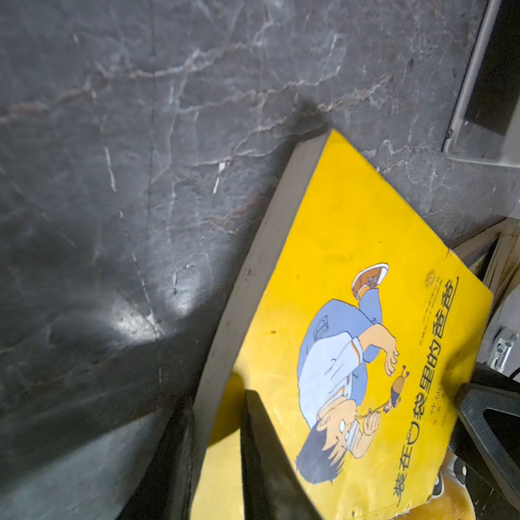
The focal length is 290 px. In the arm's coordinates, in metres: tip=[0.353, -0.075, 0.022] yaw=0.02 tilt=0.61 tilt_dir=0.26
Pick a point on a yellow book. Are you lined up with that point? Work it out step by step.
Yellow book: at (356, 315)
Spot straight below the gripper: (216, 415)
Gap right in the image ≈ 0.062 m
Gap up in the image ≈ 0.017 m
Image right, in the arm's axes = (cos(yaw), sin(yaw)) = (cos(0.02), sin(0.02)) = (1.000, 0.020)
Image up, in the arm's axes = (-sin(yaw), cos(yaw)) = (-0.020, 1.000)
Move = gap right · image right + gap up · image up = 0.062 · (1.000, 0.020) + 0.017 · (-0.020, 1.000) = (0.062, 0.018) m
Goal = tip + move = (0.353, -0.075) + (0.062, 0.018) = (0.415, -0.057) m
Length of the move = √(0.062² + 0.018²) = 0.065 m
Lined up (within 0.02 m)? 0.065 ≥ 0.02, so no
